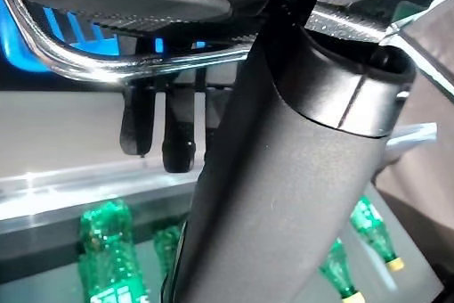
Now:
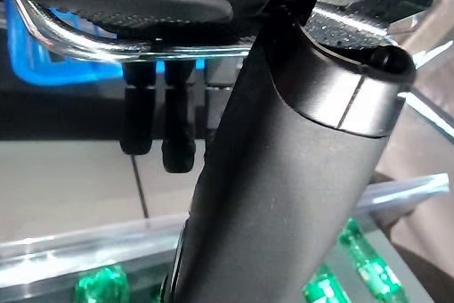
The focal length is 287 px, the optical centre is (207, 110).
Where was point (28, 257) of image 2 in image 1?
[32, 191]
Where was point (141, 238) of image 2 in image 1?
[141, 176]
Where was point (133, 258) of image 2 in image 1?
[134, 193]
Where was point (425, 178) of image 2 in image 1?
[413, 127]
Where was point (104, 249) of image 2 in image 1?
[106, 185]
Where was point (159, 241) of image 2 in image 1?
[158, 179]
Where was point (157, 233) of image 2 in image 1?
[155, 172]
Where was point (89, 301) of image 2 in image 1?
[94, 231]
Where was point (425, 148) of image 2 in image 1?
[417, 99]
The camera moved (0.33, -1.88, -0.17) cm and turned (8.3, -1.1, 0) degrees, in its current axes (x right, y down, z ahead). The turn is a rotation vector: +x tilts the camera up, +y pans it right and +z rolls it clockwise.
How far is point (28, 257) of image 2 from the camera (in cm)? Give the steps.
Same point in image 1: (32, 191)
Lens distortion: small
With the camera's turn undone = (32, 191) rotated by (-8.3, 1.1, 0) degrees = (30, 237)
Disparity in y = 237 − 257 = -20 px
Pixels from centre = 237 − 110 = 127 px
Depth = (focal length × move down − pixels from centre × move ahead) ÷ disparity = (287 × (-1.88) − 127 × (-0.17)) ÷ (-20) = (-539.56 − (-21.59)) ÷ (-20) = -517.97 ÷ (-20) = 25.9 cm
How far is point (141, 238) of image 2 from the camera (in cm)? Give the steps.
Same point in image 1: (141, 176)
Lens distortion: small
With the camera's turn undone = (141, 176) rotated by (-8.3, 1.1, 0) degrees = (144, 221)
Disparity in y = 221 − 238 = -17 px
Pixels from centre = 221 − 110 = 111 px
Depth = (focal length × move down − pixels from centre × move ahead) ÷ disparity = (287 × (-1.88) − 111 × (-0.17)) ÷ (-17) = (-539.56 − (-18.87)) ÷ (-17) = -520.69 ÷ (-17) = 30.6 cm
